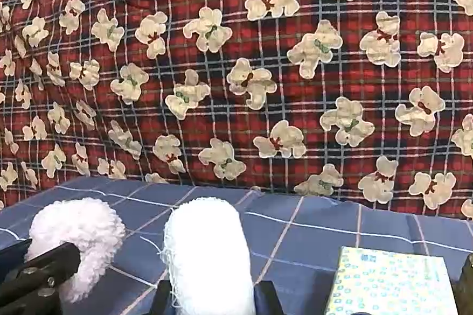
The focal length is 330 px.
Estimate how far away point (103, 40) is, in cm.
50.3
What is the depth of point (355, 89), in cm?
39.9
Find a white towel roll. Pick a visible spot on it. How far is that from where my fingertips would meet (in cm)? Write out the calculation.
Where the fingertips would meet: pixel (215, 296), depth ≈ 12.9 cm
White towel roll: pixel (207, 258), depth ≈ 11.3 cm
Forward = object depth - fingertip depth = 11.3 - 12.9 = -1.6 cm
Right of the fingertips ≈ -0.3 cm
Down from the fingertips ≈ -1.8 cm
Total distance = sqrt(forward^2 + right^2 + down^2) = sqrt((-1.6)^2 + (-0.3)^2 + (-1.8)^2) = 2.4 cm
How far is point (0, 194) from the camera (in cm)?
78.2
